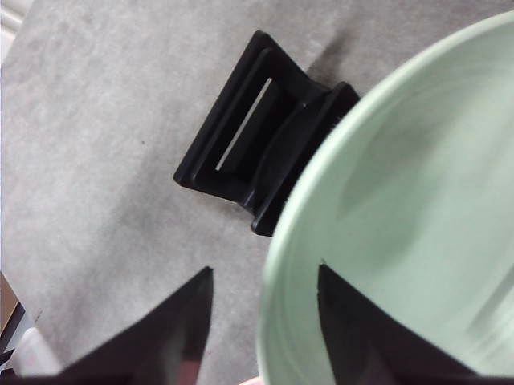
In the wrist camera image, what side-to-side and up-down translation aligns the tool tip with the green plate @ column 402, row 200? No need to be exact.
6 cm right and 1 cm up
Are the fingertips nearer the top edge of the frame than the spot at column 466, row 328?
yes
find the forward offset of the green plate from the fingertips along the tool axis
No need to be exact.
4 cm
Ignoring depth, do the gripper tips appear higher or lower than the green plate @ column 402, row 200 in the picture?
lower
